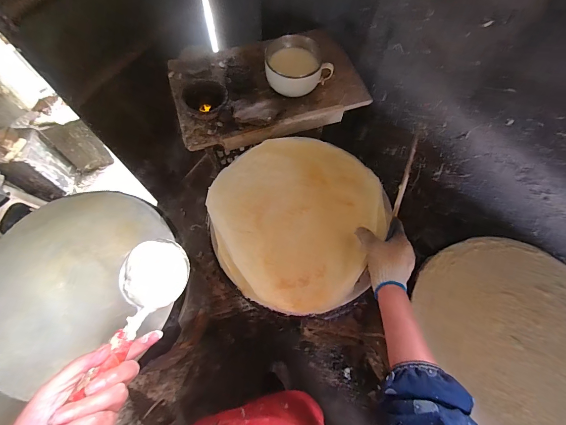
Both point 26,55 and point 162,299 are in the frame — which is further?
point 26,55

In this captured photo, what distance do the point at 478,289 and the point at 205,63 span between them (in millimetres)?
878

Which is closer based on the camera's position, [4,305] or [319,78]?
[4,305]

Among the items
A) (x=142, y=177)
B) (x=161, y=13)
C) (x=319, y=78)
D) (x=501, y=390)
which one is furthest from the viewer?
(x=142, y=177)

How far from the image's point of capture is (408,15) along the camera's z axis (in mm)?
696

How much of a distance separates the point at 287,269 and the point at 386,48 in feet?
2.12

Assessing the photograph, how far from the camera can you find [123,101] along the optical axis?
3.725 feet

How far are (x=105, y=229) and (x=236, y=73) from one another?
0.52 m

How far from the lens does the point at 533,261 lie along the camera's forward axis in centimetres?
61.7

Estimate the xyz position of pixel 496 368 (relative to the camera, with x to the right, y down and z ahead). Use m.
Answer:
(0.385, 0.282, 0.542)

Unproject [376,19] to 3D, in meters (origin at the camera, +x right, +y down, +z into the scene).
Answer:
(0.239, -0.496, 0.754)

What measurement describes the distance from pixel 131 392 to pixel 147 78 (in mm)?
1086

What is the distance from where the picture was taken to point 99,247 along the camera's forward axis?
0.60 metres

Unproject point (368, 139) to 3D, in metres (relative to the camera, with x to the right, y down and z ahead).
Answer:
(0.306, -0.260, 1.055)

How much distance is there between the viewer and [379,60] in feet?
2.70

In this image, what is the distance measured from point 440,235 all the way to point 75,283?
971 millimetres

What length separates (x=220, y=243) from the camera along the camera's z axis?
605mm

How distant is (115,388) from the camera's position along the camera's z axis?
28.5 centimetres

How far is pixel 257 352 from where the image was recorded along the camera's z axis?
1200 mm

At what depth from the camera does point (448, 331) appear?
0.57 m

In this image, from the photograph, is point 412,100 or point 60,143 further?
point 60,143

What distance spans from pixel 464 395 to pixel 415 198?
691mm

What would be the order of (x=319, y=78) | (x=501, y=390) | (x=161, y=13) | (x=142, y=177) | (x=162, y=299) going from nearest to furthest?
(x=162, y=299) → (x=501, y=390) → (x=319, y=78) → (x=161, y=13) → (x=142, y=177)
